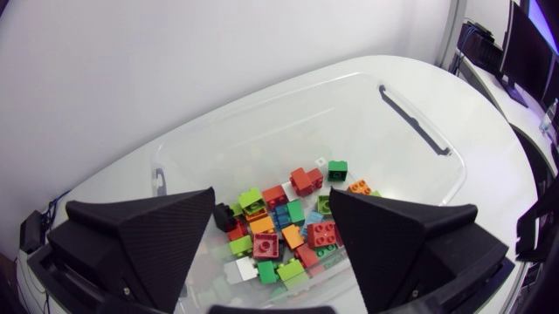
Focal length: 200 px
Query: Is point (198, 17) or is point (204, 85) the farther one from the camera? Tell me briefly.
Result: Point (204, 85) is deeper.
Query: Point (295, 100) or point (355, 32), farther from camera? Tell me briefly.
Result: Point (355, 32) lies farther out.
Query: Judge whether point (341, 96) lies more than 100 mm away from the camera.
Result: yes
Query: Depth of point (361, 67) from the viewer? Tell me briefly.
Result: That's 559 mm.
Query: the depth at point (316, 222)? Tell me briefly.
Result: Maybe 254 mm.
